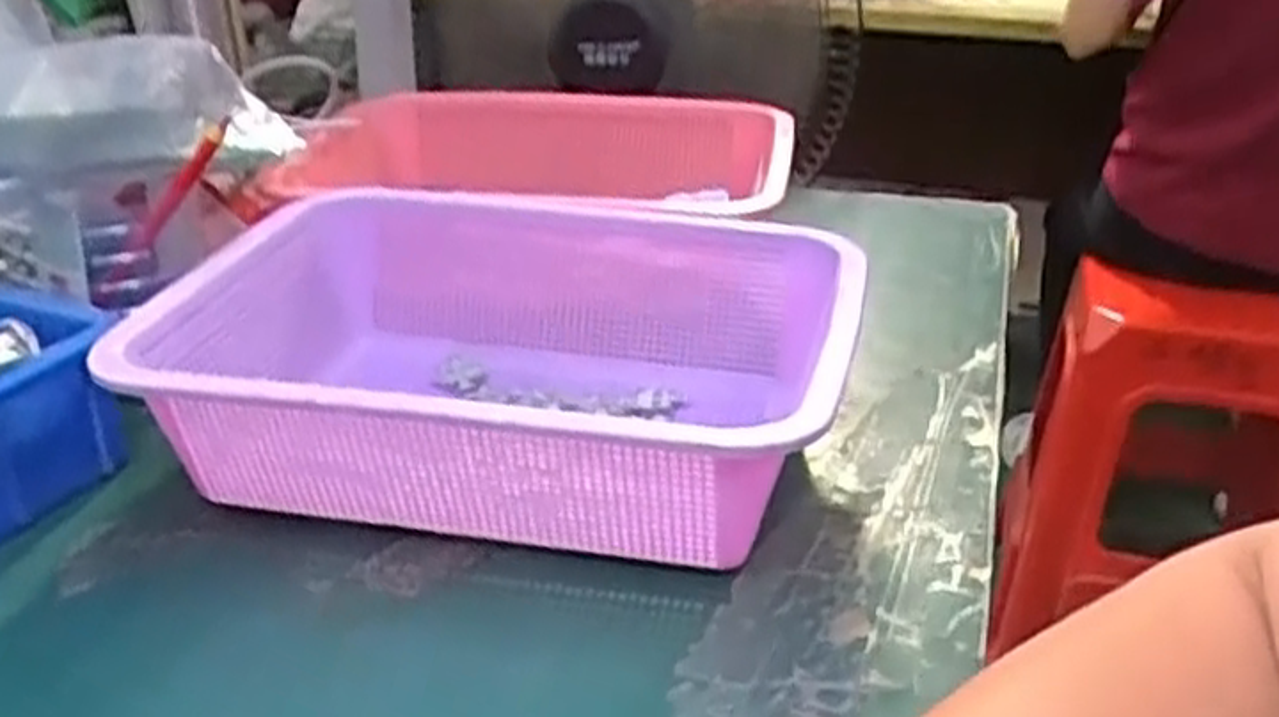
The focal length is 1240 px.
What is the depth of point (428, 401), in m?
0.51
